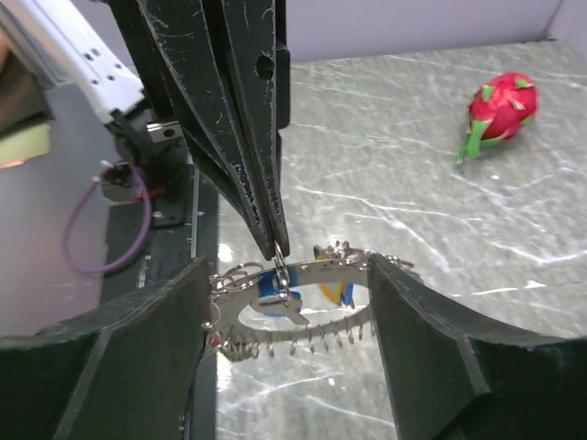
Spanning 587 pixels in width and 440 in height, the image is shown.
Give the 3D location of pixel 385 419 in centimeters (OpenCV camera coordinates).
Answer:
(9.5, 22.3, 39.6)

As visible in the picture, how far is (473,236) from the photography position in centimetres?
50.9

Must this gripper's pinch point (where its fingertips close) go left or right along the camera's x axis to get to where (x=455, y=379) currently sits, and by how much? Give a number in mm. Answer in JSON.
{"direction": "right", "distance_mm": 33}

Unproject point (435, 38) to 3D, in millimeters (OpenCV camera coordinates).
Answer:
(283, -376, 749)

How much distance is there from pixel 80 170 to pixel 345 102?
18.43 inches

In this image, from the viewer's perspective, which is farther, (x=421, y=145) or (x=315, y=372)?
(x=421, y=145)

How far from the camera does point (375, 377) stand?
418 millimetres

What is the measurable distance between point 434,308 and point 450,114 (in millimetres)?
630

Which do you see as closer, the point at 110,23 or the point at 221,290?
the point at 221,290

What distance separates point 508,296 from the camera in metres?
0.463

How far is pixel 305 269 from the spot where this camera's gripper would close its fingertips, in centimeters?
2.3

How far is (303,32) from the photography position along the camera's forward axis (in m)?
0.700

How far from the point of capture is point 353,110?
2.119ft

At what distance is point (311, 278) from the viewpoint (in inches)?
6.86

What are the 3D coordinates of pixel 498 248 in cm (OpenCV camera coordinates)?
(27.6, 4.2, 49.8)

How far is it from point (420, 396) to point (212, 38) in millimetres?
139

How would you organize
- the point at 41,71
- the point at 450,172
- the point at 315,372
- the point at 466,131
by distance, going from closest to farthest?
the point at 315,372 → the point at 450,172 → the point at 466,131 → the point at 41,71

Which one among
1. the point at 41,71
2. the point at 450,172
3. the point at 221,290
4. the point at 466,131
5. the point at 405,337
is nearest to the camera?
the point at 405,337

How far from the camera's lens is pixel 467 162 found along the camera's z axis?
57.8 cm

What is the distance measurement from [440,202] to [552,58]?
0.445m

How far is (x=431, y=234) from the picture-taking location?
51.3 centimetres

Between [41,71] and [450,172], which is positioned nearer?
[450,172]

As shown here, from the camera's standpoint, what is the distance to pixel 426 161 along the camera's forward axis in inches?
22.89

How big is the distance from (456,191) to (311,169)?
22.6cm

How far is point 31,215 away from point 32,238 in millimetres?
43

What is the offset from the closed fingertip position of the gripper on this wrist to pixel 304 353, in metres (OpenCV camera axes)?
(0.011, 0.145, 0.285)

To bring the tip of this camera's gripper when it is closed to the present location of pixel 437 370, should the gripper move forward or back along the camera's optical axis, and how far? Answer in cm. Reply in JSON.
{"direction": "back", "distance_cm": 7.8}
